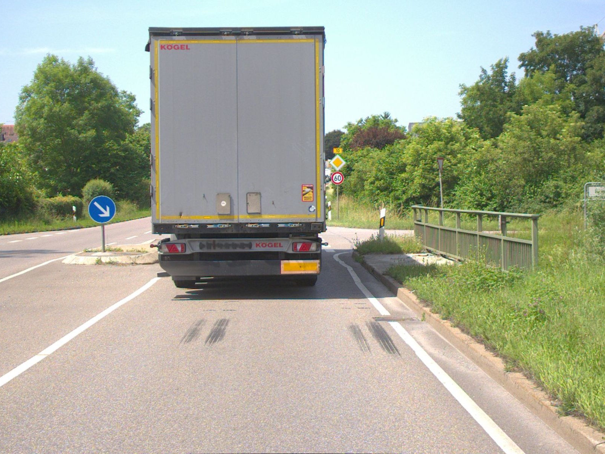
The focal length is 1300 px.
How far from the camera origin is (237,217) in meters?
18.4

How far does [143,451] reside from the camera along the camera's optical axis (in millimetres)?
7850

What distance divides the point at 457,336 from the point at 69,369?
14.6 ft

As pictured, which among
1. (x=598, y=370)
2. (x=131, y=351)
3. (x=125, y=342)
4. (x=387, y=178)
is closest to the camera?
(x=598, y=370)

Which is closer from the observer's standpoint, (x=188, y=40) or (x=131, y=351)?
(x=131, y=351)

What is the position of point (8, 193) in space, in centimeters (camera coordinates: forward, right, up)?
(5796, -1319, 148)

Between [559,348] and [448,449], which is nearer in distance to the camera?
[448,449]

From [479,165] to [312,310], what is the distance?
152 feet

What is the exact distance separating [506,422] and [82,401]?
3.20m

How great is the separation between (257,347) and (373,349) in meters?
1.19

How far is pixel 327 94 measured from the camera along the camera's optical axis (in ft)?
60.3

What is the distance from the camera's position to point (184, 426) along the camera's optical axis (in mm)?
8702

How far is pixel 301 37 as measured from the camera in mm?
18290

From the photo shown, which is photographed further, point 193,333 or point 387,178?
point 387,178

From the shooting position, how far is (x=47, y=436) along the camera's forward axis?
8.47 meters

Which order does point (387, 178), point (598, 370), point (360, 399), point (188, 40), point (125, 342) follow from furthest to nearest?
point (387, 178) > point (188, 40) > point (125, 342) > point (360, 399) > point (598, 370)

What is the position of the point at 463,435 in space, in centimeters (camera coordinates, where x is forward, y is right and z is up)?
(850, 106, -135)

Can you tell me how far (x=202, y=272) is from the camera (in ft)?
60.1

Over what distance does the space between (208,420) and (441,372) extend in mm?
3053

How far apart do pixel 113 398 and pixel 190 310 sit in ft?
24.1

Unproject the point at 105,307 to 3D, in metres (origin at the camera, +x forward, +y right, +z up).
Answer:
(17.72, -2.70, -1.10)

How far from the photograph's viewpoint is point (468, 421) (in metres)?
9.02

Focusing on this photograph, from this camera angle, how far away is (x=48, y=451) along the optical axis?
25.7 feet
